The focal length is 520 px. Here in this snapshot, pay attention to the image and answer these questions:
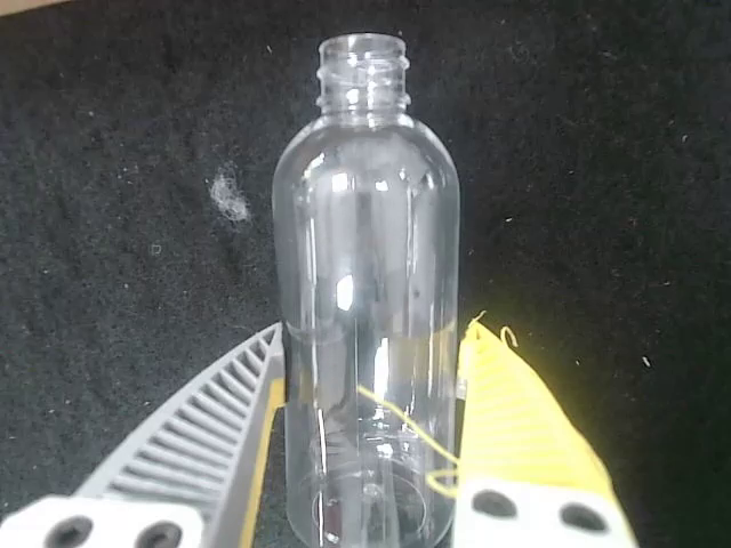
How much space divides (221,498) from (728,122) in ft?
0.501

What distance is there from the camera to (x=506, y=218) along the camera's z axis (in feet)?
0.471

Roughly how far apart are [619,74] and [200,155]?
0.116 meters

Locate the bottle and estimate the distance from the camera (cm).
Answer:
(366,285), 11.0 cm

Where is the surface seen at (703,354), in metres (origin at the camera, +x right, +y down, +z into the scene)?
(0.096, 0.024, 0.143)

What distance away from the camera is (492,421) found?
0.096 meters

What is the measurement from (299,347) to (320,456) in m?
0.025

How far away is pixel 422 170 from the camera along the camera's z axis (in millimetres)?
109

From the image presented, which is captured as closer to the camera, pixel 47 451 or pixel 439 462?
pixel 439 462

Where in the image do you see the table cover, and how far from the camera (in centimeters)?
[113,170], 14.9 centimeters

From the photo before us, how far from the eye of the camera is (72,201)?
0.151 meters

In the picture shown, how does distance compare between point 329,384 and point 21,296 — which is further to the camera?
point 21,296

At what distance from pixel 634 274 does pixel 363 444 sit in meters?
0.088

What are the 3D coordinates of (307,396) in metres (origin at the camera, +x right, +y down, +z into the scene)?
(-0.010, 0.030, 0.119)

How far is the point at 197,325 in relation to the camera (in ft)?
0.496

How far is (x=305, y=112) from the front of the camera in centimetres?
14.4

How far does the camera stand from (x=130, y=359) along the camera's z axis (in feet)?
0.503

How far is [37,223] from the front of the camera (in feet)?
0.498
